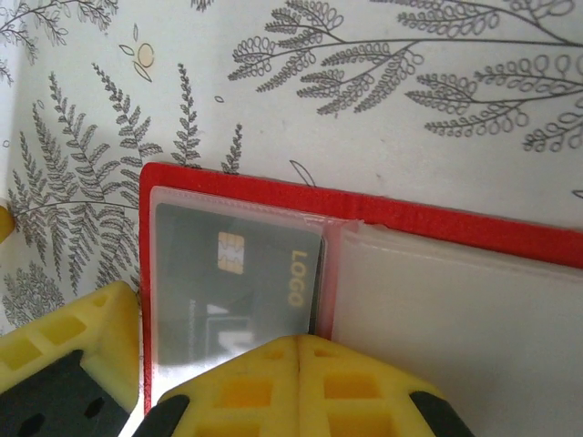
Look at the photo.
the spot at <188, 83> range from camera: 4.1 inches
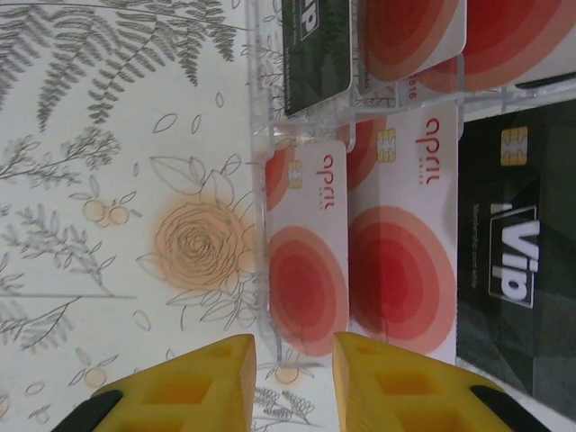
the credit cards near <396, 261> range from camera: 4.7 inches
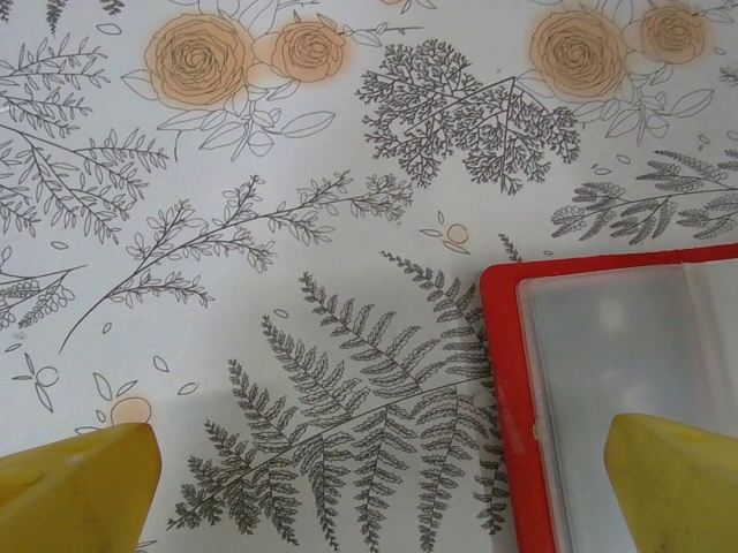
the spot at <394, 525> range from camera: 5.7 inches
